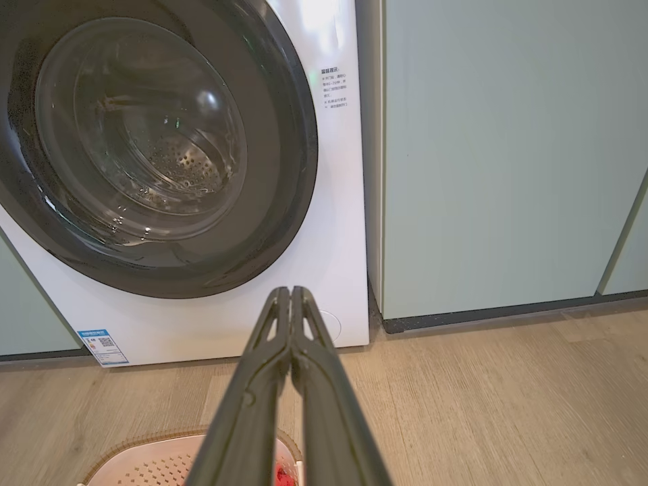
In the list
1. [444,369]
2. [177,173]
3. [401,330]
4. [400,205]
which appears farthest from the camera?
[401,330]

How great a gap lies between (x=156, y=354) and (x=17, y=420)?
0.342 meters

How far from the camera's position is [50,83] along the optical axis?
39.7cm

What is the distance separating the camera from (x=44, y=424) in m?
0.622

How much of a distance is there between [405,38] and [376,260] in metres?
0.345

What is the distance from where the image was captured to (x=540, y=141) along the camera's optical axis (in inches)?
20.53

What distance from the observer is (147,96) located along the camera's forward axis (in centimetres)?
43.1

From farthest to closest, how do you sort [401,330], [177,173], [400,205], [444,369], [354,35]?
1. [401,330]
2. [444,369]
3. [400,205]
4. [177,173]
5. [354,35]

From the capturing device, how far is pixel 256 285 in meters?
0.591

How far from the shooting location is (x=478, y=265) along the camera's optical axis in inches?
24.87

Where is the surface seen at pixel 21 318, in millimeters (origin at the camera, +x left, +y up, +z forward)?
(635, -161, 622)

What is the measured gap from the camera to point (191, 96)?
1.415 ft

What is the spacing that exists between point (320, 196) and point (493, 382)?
1.557 ft

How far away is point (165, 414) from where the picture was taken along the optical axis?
2.053 ft

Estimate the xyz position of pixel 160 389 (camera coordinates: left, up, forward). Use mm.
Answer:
(349, -313, 675)

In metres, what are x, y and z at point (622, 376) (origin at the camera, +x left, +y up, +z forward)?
(-0.530, -0.239, 0.628)

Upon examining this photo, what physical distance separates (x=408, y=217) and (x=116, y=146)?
18.48 inches

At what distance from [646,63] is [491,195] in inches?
10.44

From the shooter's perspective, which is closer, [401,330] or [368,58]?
[368,58]

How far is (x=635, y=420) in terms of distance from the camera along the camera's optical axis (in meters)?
0.559

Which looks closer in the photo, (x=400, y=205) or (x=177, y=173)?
(x=177, y=173)

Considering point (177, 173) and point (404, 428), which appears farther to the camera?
point (404, 428)

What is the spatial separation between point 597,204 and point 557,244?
8.7cm
